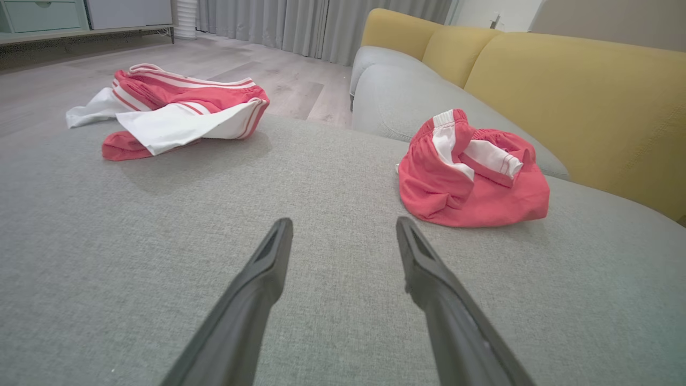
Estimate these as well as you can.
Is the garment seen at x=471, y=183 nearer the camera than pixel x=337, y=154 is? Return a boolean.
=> True
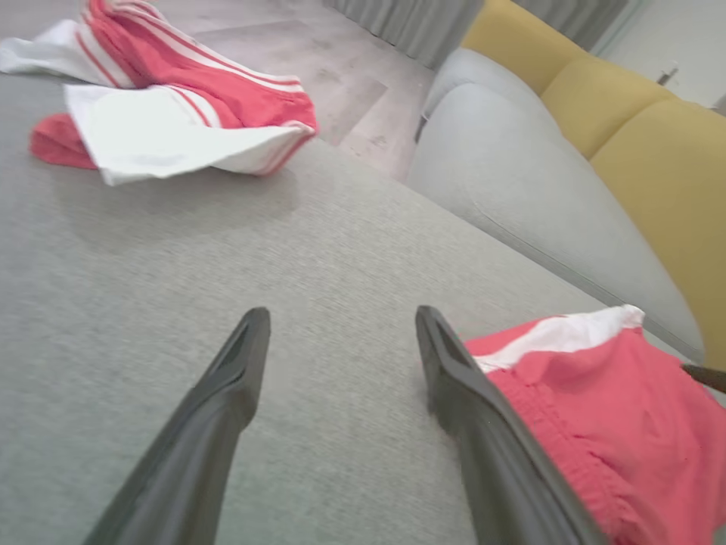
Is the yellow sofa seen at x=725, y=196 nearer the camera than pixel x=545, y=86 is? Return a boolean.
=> True
